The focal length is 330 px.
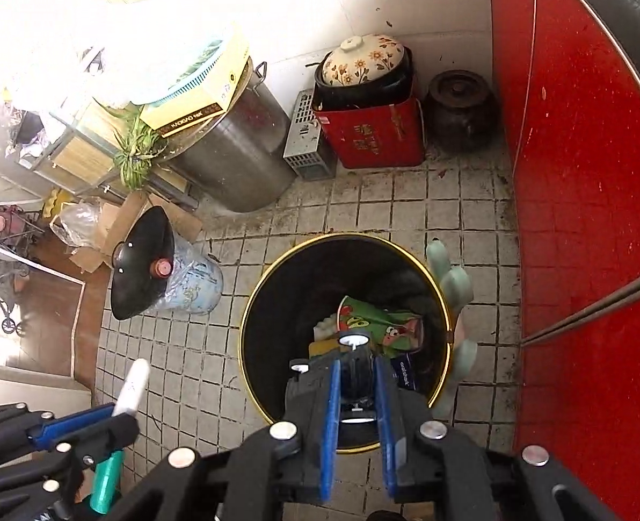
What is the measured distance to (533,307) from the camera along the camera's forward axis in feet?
1.620

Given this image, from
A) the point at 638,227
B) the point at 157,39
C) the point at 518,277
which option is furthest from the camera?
the point at 518,277

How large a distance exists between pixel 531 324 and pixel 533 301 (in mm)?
46

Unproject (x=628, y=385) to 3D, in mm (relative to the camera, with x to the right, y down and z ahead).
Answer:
(213, 83, 141)

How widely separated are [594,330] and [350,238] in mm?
277

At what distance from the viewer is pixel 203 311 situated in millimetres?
1054

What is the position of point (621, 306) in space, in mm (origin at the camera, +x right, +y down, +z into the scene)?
(226, 29, 170)

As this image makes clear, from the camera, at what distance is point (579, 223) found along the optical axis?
271 millimetres

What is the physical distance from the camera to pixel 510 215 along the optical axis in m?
0.772

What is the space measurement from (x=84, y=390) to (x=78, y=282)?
630mm

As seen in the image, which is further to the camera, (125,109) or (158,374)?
(158,374)

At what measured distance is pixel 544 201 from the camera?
0.411m

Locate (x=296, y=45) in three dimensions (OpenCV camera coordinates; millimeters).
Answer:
(-89, -657, 855)

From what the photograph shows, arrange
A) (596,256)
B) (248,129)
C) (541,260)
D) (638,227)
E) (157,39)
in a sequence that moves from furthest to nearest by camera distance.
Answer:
(248,129)
(157,39)
(541,260)
(596,256)
(638,227)

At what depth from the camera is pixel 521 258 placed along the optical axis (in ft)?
1.990

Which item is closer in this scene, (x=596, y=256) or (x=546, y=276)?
(x=596, y=256)

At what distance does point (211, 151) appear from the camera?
2.728 feet

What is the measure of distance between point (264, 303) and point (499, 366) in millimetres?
587

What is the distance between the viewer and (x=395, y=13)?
2.254 feet

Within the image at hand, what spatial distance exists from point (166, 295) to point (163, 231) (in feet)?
0.577

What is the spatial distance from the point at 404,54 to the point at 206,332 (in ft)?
3.368

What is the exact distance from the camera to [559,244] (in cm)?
34.4
